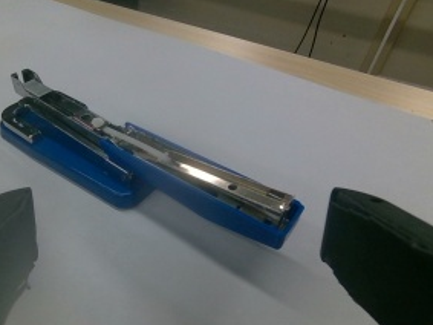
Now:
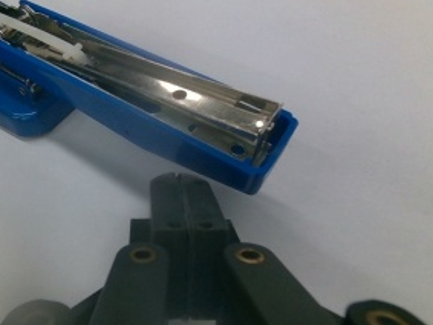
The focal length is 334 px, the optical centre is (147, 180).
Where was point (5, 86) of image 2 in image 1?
[109, 174]
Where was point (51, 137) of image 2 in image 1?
[138, 209]
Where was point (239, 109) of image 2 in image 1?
[268, 197]
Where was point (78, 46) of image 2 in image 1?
[166, 154]
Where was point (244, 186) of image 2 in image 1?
[272, 243]
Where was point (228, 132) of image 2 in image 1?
[262, 211]
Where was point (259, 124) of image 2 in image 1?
[281, 207]
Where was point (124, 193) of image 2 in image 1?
[189, 249]
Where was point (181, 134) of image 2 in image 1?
[235, 210]
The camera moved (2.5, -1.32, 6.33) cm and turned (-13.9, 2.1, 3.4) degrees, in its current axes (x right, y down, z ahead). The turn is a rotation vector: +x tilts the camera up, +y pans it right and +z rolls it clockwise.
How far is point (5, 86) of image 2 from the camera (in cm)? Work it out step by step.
Match in image 1: (109, 174)
Lens distortion: small
Corrected for the turn = (109, 174) rotated by (13.9, -2.1, -3.4) degrees = (92, 94)
Disparity in x = 92 - 5 = 87 px
Pixels from centre = 92 - 147 = -55 px
Depth = (focal length * move right - pixels from centre * move ahead) / disparity = (334 * 2.5 - (-55) * 6.33) / 87 = (835 - (-348.15)) / 87 = 1183.15 / 87 = 13.6 cm
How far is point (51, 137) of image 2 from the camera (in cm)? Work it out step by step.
Match in image 1: (138, 209)
Lens distortion: small
Corrected for the turn = (138, 209) rotated by (13.9, -2.1, -3.4) degrees = (125, 128)
Disparity in x = 125 - 51 = 74 px
Pixels from centre = 125 - 147 = -22 px
Depth = (focal length * move right - pixels from centre * move ahead) / disparity = (334 * 2.5 - (-22) * 6.33) / 74 = (835 - (-139.26)) / 74 = 974.26 / 74 = 13.2 cm
